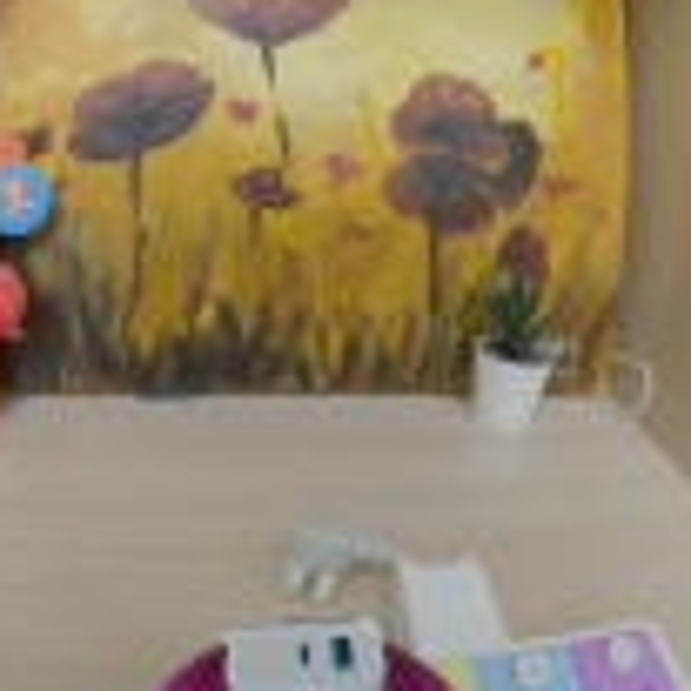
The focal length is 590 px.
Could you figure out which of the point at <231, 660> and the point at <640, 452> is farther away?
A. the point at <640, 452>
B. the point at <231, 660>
A
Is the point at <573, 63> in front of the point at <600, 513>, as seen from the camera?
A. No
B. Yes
A
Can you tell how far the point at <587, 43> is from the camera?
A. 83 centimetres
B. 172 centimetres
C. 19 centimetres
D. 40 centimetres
D
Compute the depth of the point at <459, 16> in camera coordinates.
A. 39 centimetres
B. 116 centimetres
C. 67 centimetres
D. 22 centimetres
A
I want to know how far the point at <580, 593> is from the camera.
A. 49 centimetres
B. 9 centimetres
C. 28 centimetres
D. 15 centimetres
C
